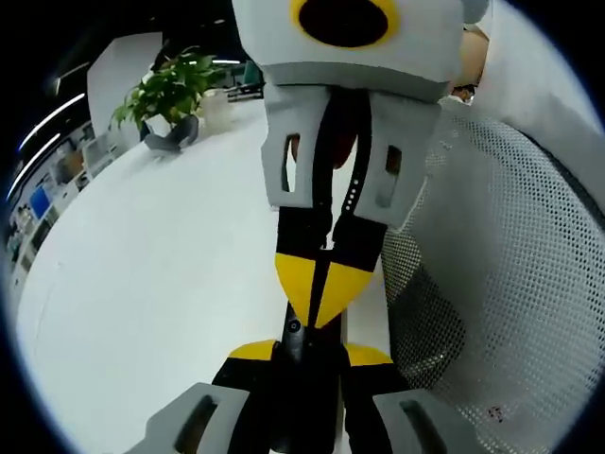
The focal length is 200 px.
depth to the spot at (276, 182) ... 0.089 m
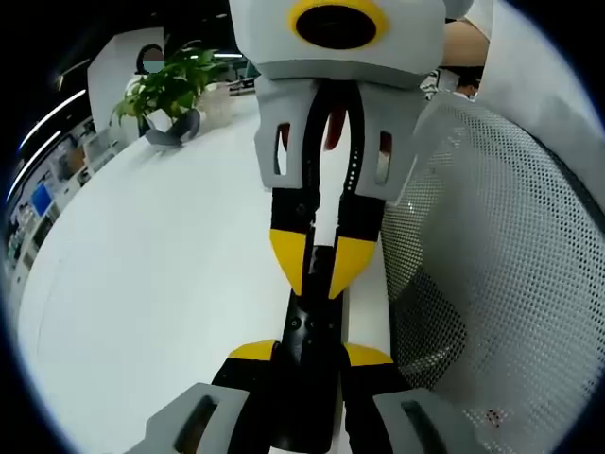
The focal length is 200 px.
depth to the spot at (284, 76) ... 0.069 m
